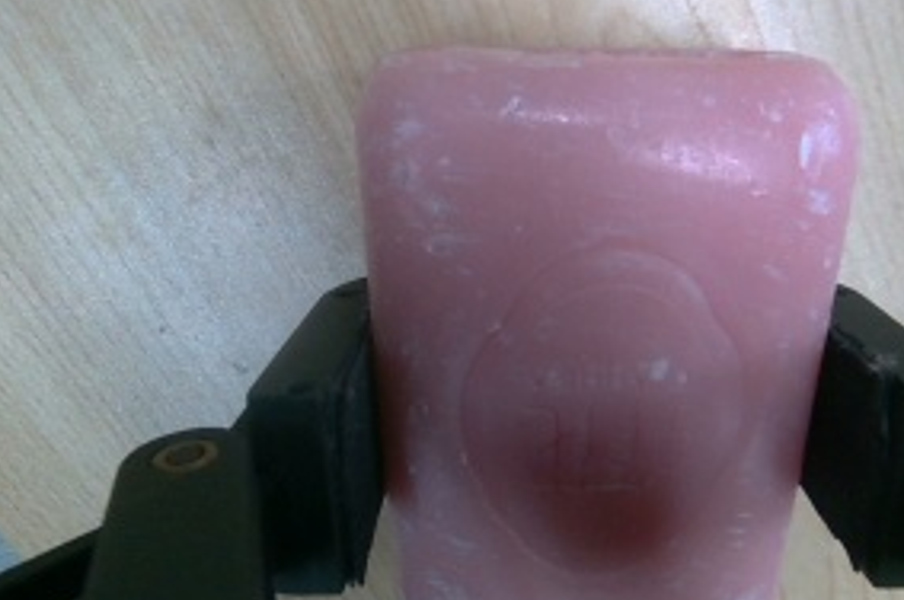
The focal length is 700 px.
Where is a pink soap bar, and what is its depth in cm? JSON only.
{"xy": [608, 189], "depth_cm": 6.2}
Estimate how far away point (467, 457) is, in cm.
7.2
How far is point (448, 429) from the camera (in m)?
0.071
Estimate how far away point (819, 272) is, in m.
0.068
